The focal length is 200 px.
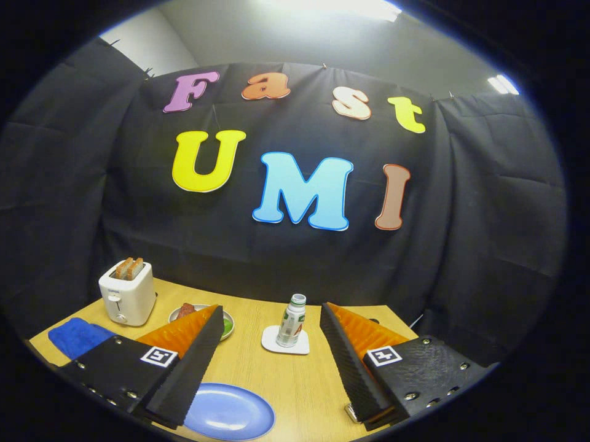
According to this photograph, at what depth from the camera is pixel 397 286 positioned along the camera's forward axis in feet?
2.527

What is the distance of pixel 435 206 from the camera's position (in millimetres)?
758

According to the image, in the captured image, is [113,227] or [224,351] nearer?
[224,351]

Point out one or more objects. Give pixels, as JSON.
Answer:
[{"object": "blue plate", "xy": [229, 412]}]

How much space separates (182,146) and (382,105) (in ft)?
3.159

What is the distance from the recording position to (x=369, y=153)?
75.1cm

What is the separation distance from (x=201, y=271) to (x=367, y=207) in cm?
73.2

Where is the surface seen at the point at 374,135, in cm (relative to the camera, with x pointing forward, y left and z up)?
(75.2, -35.1, 42.1)

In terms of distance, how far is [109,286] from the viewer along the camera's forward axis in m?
0.326

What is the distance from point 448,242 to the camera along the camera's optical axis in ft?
2.448

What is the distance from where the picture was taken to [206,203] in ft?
2.429

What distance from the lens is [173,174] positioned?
28.94 inches

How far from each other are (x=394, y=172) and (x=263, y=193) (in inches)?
21.44

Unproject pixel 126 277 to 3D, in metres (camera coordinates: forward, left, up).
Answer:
(0.403, 0.477, -0.183)

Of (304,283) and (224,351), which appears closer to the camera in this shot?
(224,351)

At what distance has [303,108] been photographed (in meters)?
0.753

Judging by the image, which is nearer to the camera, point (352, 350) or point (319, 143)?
point (352, 350)

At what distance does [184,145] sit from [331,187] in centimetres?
66.6
